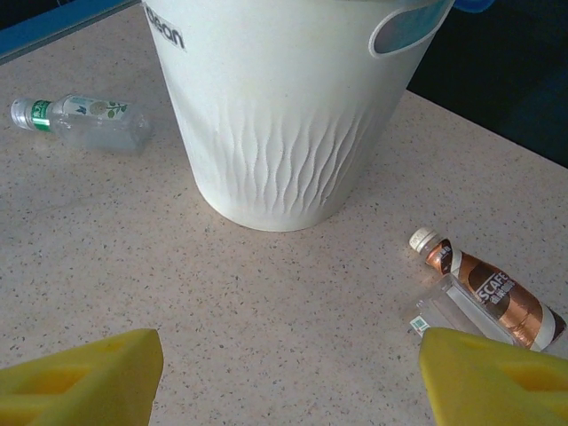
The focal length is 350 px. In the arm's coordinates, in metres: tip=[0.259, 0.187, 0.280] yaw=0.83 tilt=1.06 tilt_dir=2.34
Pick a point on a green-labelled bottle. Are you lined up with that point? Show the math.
Green-labelled bottle: pixel (80, 120)
Where the gripper would land if lowered straight down: (260, 421)
Gap right in the image ≈ -0.236 m
Gap up in the image ≈ 0.316 m
Image right, in the arm's axes = (cos(yaw), sin(yaw)) = (cos(0.83), sin(0.83)) = (0.675, 0.738)
Image up, in the arm's axes = (-sin(yaw), cos(yaw)) = (-0.738, 0.675)
Move = gap right · image right + gap up · image up = -0.236 · (0.675, 0.738) + 0.316 · (-0.738, 0.675) = (-0.393, 0.039) m
Target = tip + move = (0.259, 0.187) + (-0.393, 0.039) = (-0.134, 0.226) m
Length of the move = √((-0.393)² + 0.039²) = 0.395 m
Lined up (within 0.02 m)? 0.395 ≥ 0.02, so no
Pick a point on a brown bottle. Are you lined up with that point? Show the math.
Brown bottle: pixel (488, 298)
Where the gripper would land if lowered straight down: (260, 421)
Gap right in the image ≈ 0.223 m
Gap up in the image ≈ 0.103 m
Image right, in the arm's axes = (cos(yaw), sin(yaw)) = (cos(0.83), sin(0.83)) = (0.675, 0.738)
Image up, in the arm's axes = (-sin(yaw), cos(yaw)) = (-0.738, 0.675)
Move = gap right · image right + gap up · image up = 0.223 · (0.675, 0.738) + 0.103 · (-0.738, 0.675) = (0.075, 0.234) m
Target = tip + move = (0.259, 0.187) + (0.075, 0.234) = (0.334, 0.421) m
Length of the move = √(0.075² + 0.234²) = 0.246 m
Lined up (within 0.02 m)? 0.246 ≥ 0.02, so no
